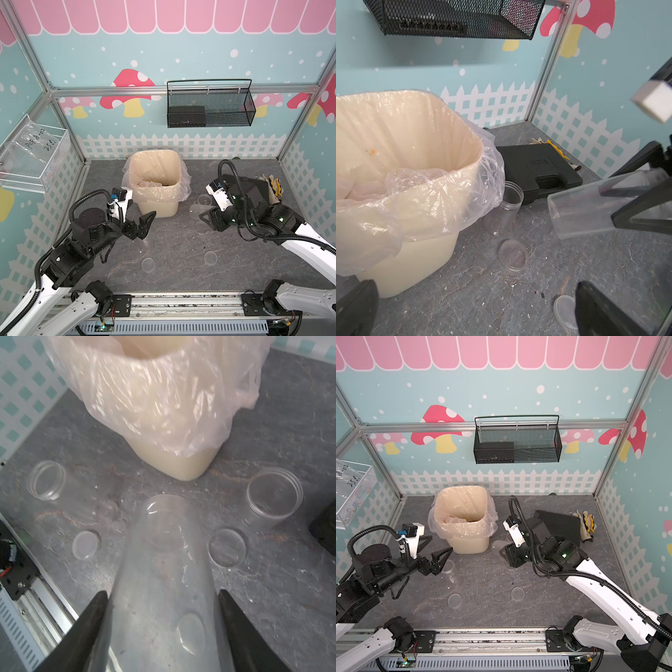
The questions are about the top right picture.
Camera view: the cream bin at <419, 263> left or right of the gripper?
left
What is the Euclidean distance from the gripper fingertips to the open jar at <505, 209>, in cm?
roughly 33.1 cm
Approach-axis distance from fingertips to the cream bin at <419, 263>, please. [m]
roughly 0.168 m
